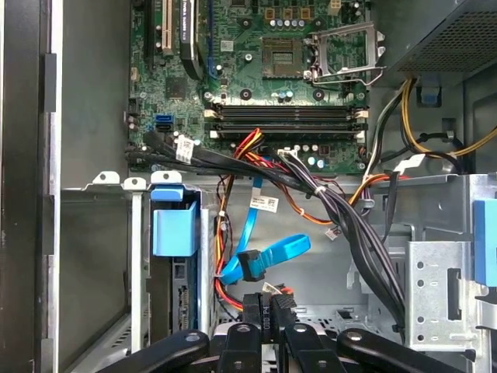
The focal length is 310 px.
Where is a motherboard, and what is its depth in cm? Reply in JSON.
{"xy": [223, 69], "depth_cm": 31.6}
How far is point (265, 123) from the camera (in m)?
0.308
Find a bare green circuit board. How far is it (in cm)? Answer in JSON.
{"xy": [163, 89], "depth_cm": 31.5}
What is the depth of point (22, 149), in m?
0.157
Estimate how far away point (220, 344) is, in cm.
10.8
